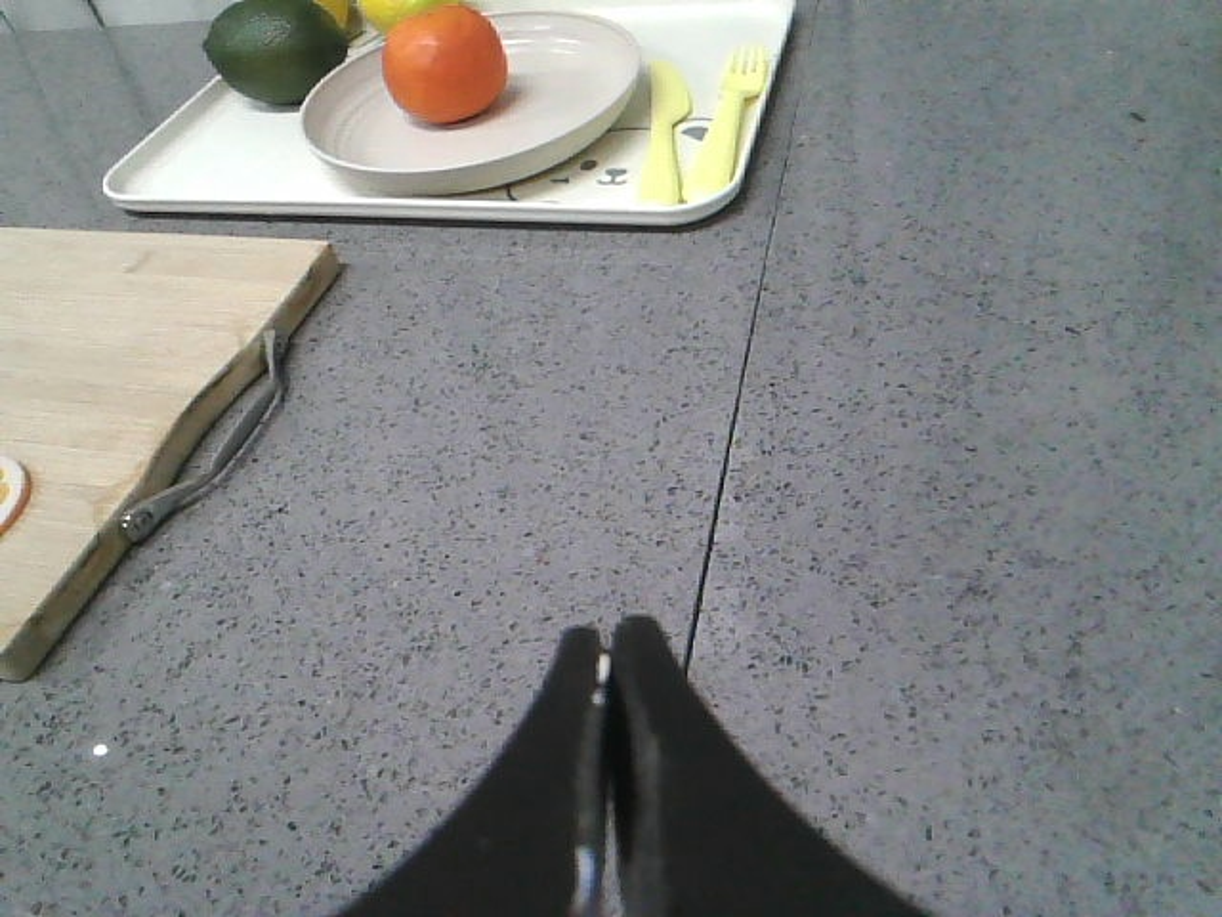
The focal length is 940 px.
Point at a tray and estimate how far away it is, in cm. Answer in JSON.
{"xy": [226, 153], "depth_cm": 57.7}
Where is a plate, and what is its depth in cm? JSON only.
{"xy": [575, 65], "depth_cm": 59.7}
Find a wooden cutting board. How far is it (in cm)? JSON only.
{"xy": [128, 329], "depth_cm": 43.4}
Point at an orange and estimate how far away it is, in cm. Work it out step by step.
Position in the image: (443, 56)
Edges: (386, 85), (500, 46)
Span in pixels = √((500 - 386)² + (85 - 46)²) = 120 px
Real span ≈ 6.8 cm
Distance = focal length × real span / span in pixels = 940 × 6.8 / 120 = 53.3 cm
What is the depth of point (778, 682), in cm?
28.1
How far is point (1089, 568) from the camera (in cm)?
29.5
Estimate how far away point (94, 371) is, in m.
0.415
